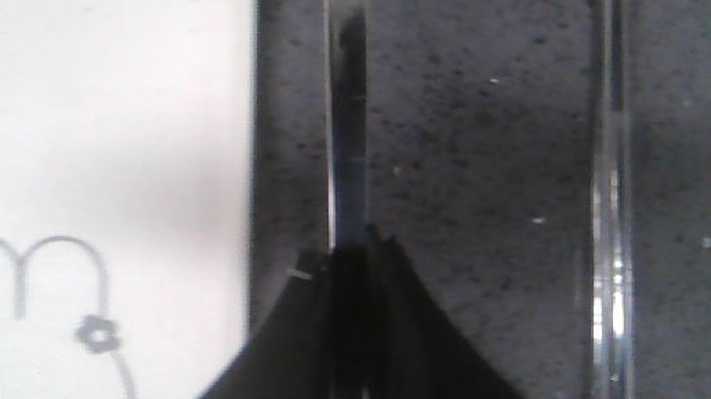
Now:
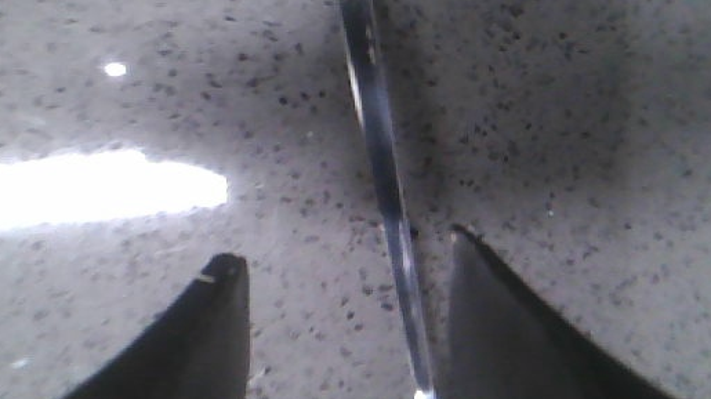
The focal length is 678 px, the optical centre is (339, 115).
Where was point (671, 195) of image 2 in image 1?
out of view
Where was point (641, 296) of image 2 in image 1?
out of view
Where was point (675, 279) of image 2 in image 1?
out of view
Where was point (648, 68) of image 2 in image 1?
out of view
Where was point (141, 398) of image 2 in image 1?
on the gripper
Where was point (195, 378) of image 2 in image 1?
on the gripper
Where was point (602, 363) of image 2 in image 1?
on the gripper
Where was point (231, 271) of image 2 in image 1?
on the gripper
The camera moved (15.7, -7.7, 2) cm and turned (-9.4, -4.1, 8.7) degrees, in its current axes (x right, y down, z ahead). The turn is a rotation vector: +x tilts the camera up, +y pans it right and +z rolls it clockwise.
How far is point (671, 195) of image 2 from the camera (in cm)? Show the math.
Same point in image 1: out of view, so can't triangulate
Depth by eye ~ 17.5 cm
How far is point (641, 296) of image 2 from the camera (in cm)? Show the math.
Same point in image 1: out of view, so can't triangulate
Depth by eye ~ 18.0 cm
